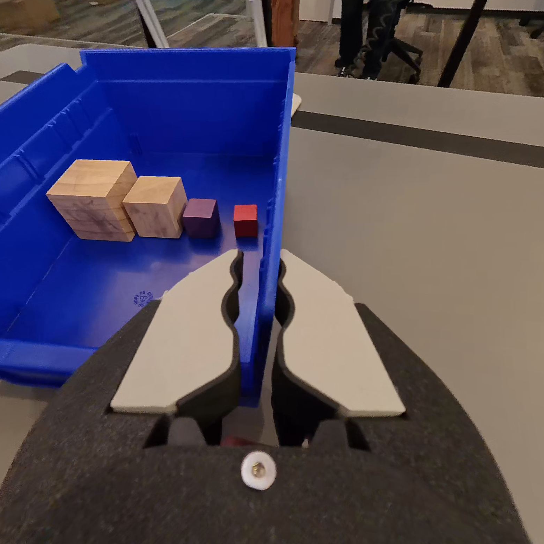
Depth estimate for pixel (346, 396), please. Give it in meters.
0.066 m

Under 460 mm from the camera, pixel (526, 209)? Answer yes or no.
yes

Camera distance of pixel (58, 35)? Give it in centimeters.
310.6 cm

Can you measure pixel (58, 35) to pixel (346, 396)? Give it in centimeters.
474.7 cm

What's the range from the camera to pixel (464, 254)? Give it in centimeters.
24.9 cm

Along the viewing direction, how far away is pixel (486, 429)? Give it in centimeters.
16.9 cm

